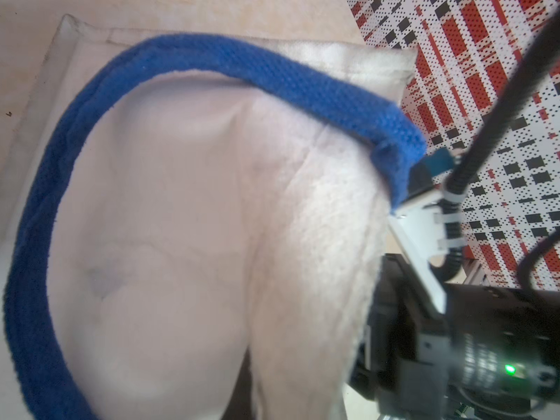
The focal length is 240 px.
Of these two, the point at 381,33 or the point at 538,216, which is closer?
the point at 538,216

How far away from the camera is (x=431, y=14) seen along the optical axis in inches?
20.12

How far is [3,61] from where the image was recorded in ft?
0.751

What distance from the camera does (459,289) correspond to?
0.152 meters

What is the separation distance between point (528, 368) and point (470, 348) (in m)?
0.027

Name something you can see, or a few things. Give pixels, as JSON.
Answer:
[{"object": "blue handle", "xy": [254, 65]}]

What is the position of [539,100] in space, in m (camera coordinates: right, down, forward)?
(0.471, -0.186, 0.458)

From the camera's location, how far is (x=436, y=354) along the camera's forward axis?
0.120m

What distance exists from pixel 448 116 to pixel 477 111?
5.0 centimetres

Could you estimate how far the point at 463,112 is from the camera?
0.541m

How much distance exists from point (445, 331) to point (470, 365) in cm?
3.2

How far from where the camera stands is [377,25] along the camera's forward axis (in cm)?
58.7

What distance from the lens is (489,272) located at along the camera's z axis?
64.1 centimetres

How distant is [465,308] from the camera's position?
0.142m

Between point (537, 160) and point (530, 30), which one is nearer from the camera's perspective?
point (530, 30)

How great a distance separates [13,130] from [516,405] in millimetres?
449

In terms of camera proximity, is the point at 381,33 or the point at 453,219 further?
the point at 381,33

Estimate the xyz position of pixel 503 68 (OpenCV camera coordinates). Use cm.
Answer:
(42.1, -25.1, 47.1)
